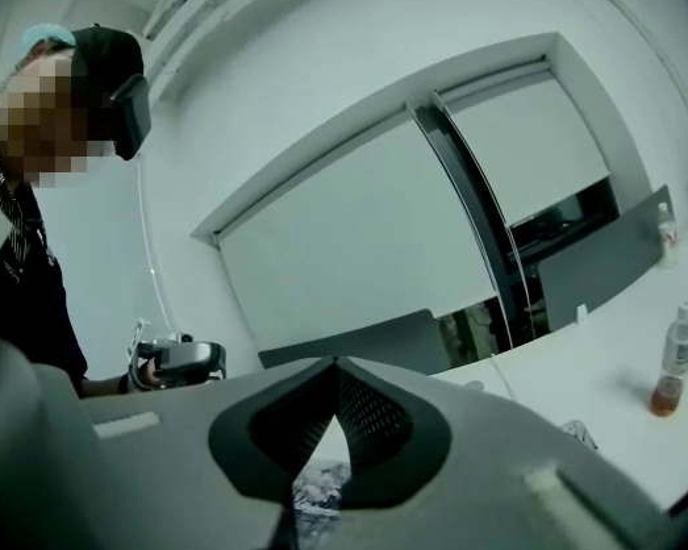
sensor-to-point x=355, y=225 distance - 80.2 cm
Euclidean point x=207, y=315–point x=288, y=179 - 84.3 cm
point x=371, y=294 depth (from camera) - 82.7 cm
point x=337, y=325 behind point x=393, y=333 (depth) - 27.2 cm
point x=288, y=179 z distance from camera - 88.6 cm
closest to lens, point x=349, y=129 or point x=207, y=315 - point x=349, y=129
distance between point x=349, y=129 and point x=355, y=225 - 41.3 cm
